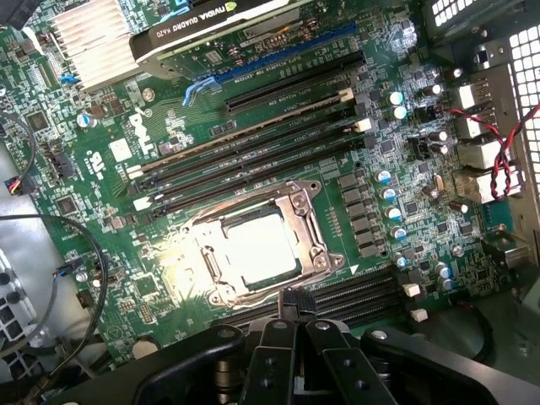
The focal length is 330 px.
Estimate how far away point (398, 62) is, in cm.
20.9
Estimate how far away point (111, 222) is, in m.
0.235
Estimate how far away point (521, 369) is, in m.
0.179
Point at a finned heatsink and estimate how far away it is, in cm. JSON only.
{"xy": [93, 34], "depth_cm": 20.0}
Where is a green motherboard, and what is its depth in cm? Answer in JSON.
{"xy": [306, 156], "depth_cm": 22.0}
